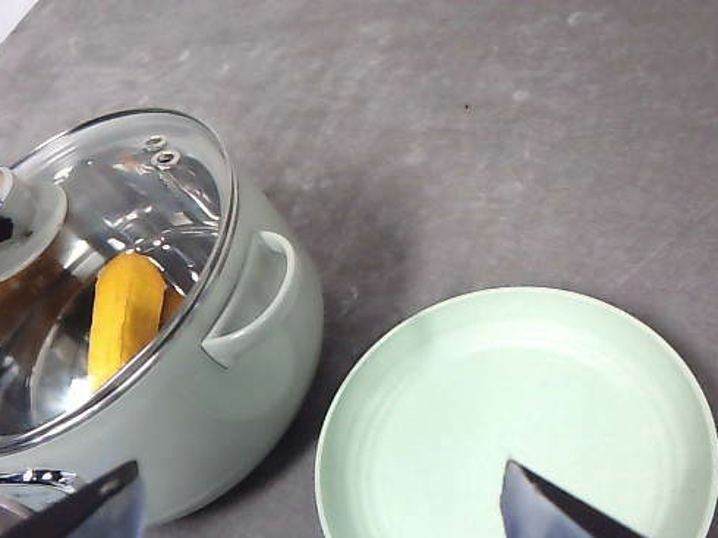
> How far apart are the jaw tips and the yellow-orange corn at pixel (126,315)?
31.5 cm.
